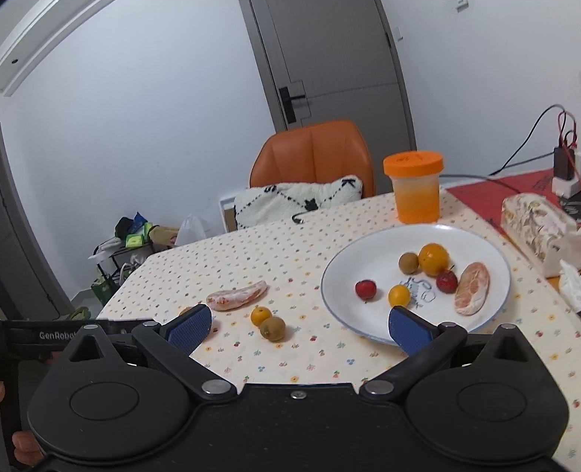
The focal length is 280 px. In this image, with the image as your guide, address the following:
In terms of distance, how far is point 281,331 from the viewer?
279mm

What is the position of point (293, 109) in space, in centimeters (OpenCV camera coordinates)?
(1.3, -77.5, 158.8)

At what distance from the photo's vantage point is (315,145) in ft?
3.252

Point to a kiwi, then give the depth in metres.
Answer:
[408, 263], 0.304 metres

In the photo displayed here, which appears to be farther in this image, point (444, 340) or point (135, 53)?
point (135, 53)

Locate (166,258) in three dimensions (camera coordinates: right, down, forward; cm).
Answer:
(-28.4, 5.0, 59.2)

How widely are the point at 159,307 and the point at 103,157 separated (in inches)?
74.40

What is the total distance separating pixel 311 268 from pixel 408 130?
5.282 ft

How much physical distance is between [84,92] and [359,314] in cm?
235.1

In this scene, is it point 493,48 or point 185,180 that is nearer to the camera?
point 493,48

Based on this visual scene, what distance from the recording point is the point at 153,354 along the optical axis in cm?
6.7

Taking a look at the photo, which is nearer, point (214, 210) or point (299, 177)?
point (299, 177)

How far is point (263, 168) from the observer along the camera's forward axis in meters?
1.026

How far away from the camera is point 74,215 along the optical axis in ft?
6.154

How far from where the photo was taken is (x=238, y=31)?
1375 millimetres

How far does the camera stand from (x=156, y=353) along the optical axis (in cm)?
6.7

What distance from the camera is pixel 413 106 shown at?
148.0 centimetres

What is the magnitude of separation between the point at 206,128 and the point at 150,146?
43.7 cm
